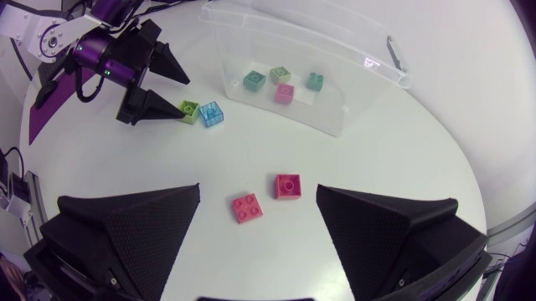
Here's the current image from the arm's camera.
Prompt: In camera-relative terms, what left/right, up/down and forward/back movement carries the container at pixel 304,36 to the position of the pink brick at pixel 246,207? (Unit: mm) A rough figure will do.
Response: Left: 64 mm, down: 196 mm, forward: 53 mm.

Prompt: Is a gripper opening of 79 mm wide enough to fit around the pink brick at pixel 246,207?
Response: Yep.

